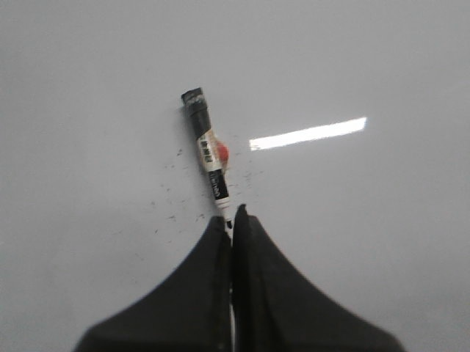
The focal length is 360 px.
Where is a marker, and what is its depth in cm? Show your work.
Location: (193, 98)
Edge pixels: (202, 161), (220, 156)
Span in the image = √((220 - 202)² + (161 - 156)²) = 19 px
Physical span ≈ 1.7 cm
Distance from the camera = focal length · physical span / span in the image = 360 · 1.7 / 19 = 32.2 cm
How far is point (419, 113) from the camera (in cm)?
36.5
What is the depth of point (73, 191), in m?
0.36
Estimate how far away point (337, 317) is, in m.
0.07
